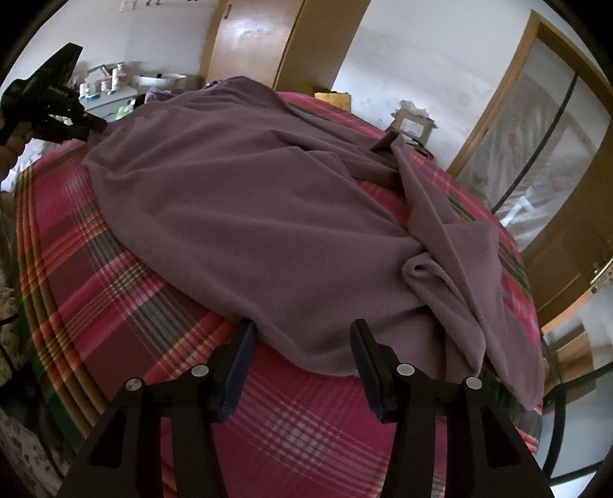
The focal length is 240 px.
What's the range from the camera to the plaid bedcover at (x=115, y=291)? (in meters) 0.109 meters
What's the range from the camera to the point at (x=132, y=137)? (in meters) 0.179 meters
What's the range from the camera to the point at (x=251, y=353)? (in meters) 0.100 meters
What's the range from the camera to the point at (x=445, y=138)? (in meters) 1.069 meters
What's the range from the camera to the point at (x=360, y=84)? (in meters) 1.204 meters
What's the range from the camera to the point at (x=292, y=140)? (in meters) 0.256 meters
